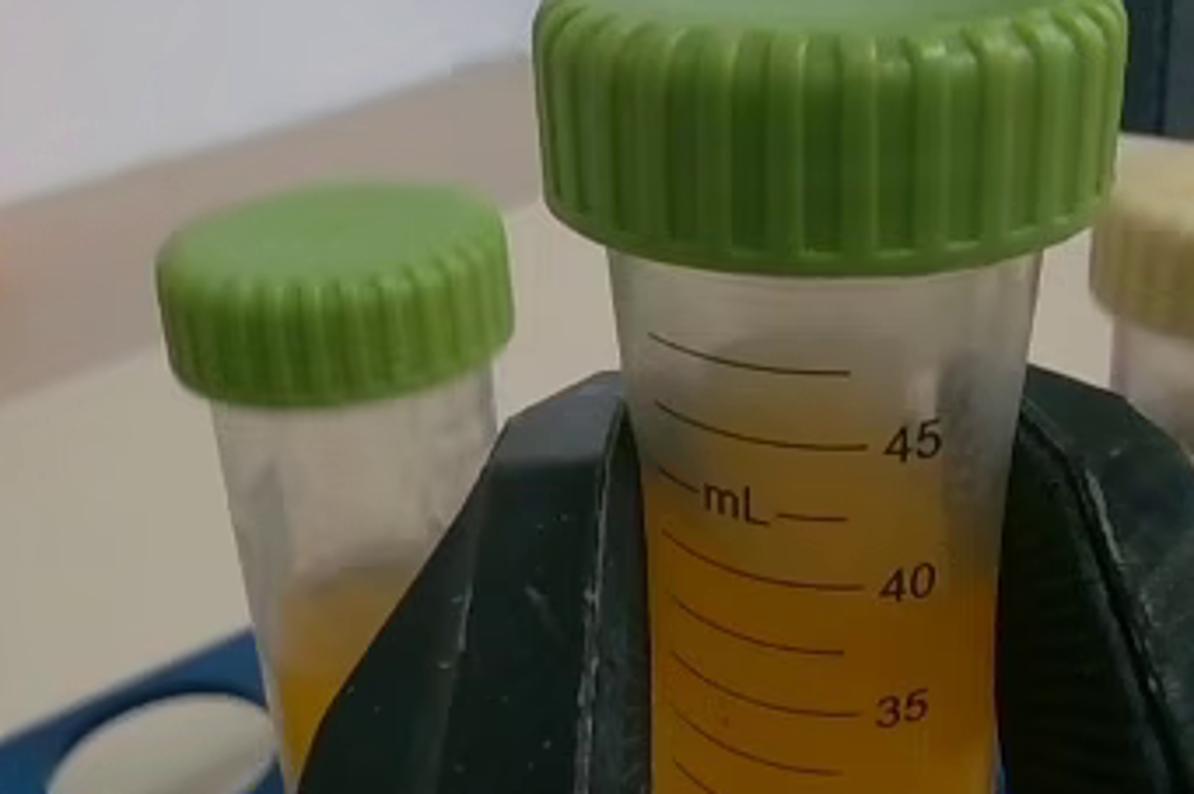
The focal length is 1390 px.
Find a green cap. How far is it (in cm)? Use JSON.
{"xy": [796, 103], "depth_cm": 6.7}
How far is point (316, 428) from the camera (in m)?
0.125
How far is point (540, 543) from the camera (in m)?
0.075
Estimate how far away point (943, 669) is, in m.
0.086
